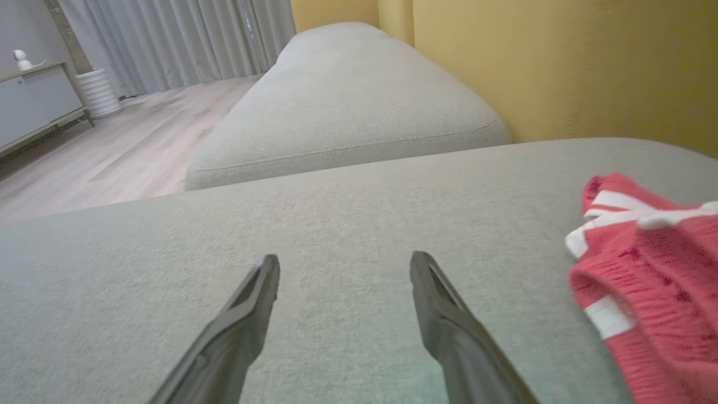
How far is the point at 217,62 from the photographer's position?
332.2cm

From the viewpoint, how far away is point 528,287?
17.7 cm

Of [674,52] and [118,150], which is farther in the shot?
[118,150]

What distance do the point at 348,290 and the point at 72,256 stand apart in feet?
0.809

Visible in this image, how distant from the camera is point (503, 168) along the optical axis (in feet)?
1.008

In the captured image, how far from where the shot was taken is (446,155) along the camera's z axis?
1.224 feet

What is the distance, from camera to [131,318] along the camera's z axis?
0.183m

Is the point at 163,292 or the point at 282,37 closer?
the point at 163,292

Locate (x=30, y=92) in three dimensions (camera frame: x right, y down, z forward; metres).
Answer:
(-2.095, -0.710, 1.976)

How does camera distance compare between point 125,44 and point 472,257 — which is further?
point 125,44

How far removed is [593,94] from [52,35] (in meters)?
3.721

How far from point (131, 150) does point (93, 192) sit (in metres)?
0.509

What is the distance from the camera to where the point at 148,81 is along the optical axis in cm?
335.9

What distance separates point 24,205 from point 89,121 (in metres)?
1.411

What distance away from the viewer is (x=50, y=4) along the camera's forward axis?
2.400 meters

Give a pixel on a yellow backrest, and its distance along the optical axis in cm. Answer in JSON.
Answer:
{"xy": [578, 45], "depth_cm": 44.2}

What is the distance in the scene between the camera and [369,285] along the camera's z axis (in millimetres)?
187

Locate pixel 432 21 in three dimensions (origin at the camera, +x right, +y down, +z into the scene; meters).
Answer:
(0.225, -0.549, 1.070)
